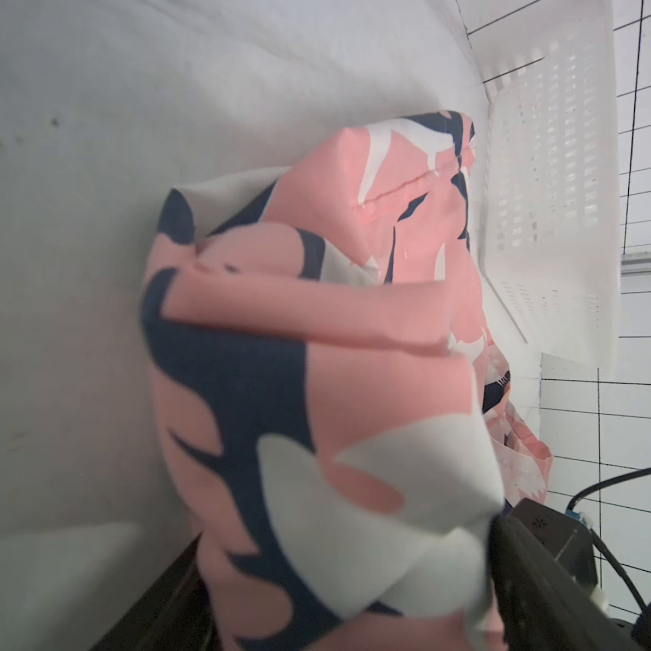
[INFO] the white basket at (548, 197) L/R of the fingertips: right
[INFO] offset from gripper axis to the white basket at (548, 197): right: 17 centimetres / up: 4 centimetres
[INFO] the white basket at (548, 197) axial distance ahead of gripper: 25 centimetres
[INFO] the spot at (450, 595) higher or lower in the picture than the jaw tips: lower
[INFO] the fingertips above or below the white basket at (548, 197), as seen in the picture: below
